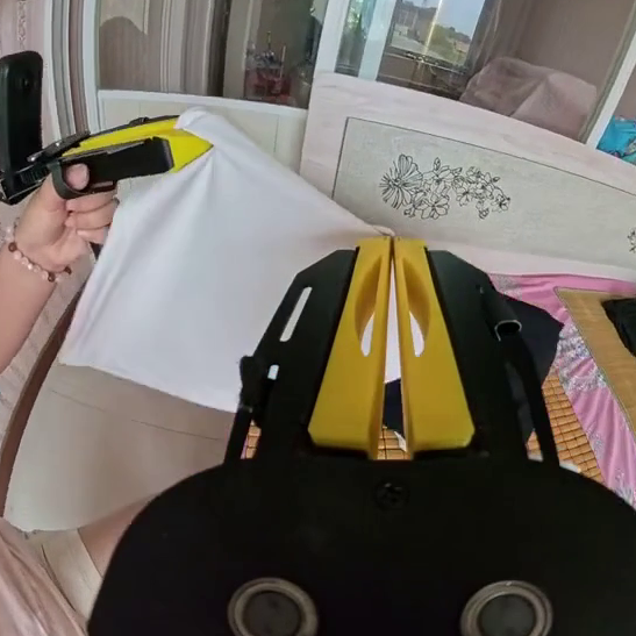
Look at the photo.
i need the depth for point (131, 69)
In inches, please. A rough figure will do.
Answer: 34 inches.
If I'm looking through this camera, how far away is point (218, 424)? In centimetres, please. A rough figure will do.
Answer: 127 centimetres.
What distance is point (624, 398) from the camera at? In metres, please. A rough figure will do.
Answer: 0.77 metres.
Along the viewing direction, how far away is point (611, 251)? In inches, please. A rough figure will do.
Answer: 39 inches.
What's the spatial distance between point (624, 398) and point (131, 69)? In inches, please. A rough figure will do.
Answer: 81 inches.
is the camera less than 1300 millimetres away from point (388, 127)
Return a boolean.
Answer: True
